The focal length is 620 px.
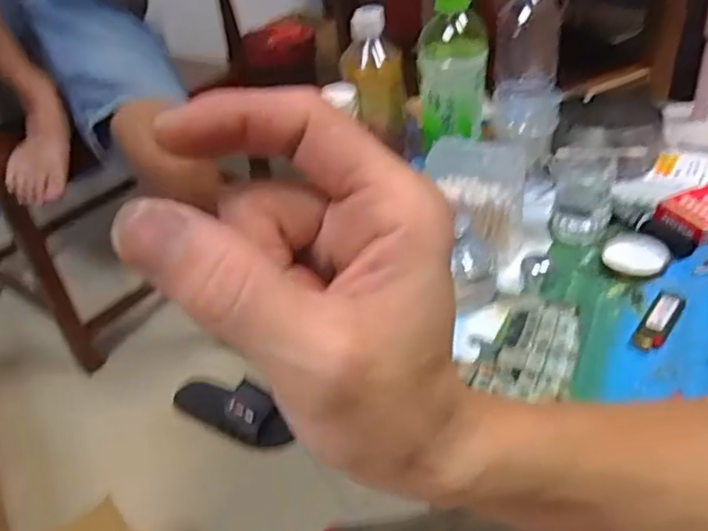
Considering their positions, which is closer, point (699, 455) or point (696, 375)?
point (699, 455)

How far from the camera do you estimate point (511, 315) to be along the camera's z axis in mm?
527

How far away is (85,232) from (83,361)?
521mm

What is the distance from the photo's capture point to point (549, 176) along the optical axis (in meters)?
0.681

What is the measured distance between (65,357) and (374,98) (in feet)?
3.182

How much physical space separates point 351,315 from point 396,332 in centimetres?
1.3

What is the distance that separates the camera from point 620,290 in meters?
0.536

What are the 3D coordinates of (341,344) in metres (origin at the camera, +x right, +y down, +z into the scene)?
(-0.003, 0.020, 0.157)

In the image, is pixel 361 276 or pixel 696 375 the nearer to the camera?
pixel 361 276

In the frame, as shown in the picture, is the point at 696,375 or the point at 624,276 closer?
the point at 696,375

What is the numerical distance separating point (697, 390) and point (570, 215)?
0.725 feet

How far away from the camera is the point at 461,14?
60.2 centimetres

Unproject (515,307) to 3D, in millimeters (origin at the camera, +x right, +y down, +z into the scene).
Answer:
(137, 36, 535)

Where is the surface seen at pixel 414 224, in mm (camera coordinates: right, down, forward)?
(16, -11, 169)

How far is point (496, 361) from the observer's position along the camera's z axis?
0.486 meters

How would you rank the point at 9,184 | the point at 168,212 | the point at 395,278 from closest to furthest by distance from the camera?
1. the point at 168,212
2. the point at 395,278
3. the point at 9,184

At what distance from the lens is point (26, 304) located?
136.4cm

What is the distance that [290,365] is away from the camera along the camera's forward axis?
0.150 meters

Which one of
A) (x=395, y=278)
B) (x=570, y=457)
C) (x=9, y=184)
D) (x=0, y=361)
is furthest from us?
(x=0, y=361)

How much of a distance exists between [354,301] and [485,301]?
39.5 centimetres

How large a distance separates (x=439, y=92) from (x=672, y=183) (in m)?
0.265

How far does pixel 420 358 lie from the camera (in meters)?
0.172

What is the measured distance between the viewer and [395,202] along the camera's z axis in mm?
170
